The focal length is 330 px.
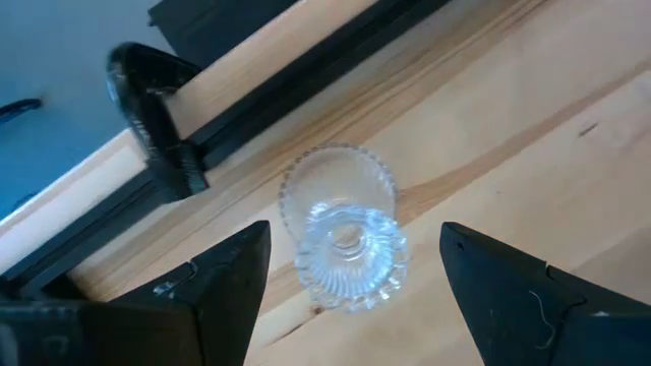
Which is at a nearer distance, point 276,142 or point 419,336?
point 276,142

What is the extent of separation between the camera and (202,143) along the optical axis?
171mm

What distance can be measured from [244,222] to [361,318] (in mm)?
100

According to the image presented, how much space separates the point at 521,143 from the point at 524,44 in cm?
5.6

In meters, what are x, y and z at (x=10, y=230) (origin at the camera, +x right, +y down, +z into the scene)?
(-0.183, 0.026, 0.188)

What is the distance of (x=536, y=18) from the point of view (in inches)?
7.07

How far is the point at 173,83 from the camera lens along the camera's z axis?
0.178 metres

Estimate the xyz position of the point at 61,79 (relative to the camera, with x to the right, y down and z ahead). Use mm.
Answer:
(-817, -326, 999)

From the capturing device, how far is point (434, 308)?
0.218 meters

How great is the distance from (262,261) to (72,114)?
1235 millimetres

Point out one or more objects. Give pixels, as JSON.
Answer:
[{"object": "clear glass holder", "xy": [345, 241]}]

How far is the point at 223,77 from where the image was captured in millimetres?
175

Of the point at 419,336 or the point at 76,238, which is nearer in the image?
the point at 76,238

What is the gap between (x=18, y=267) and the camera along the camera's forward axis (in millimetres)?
188

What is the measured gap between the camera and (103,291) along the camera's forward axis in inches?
8.28

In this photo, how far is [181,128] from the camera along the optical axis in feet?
0.577

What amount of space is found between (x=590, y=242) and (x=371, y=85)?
172mm

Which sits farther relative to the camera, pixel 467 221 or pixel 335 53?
pixel 467 221
